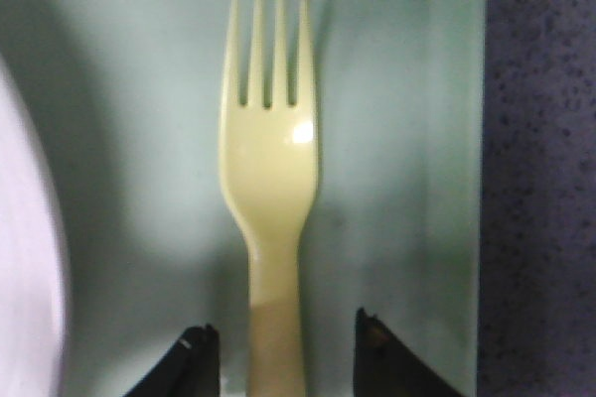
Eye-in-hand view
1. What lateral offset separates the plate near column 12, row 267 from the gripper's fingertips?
2.7 inches to the left
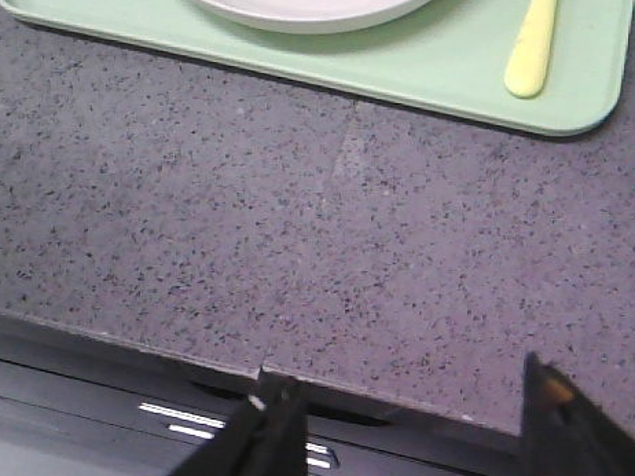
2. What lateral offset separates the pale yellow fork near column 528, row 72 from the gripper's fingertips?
2.7 inches to the right
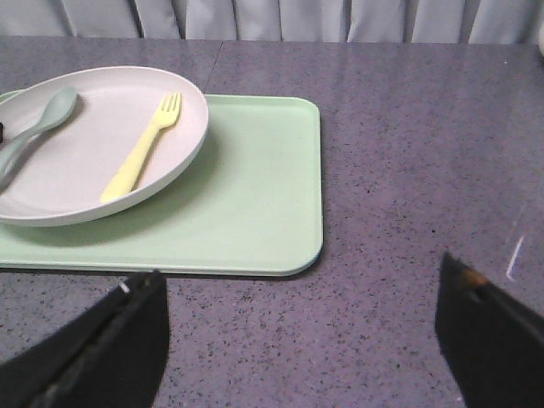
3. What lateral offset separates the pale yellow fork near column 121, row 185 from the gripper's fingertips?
6.3 inches to the left
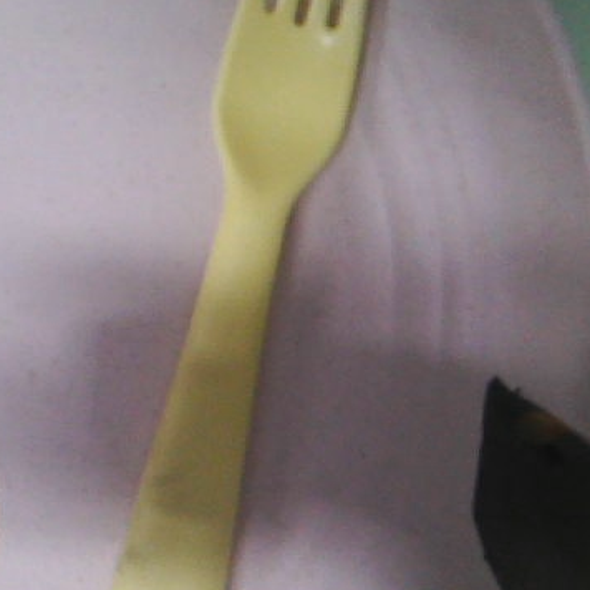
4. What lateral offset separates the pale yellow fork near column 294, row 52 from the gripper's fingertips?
0.5 inches to the right
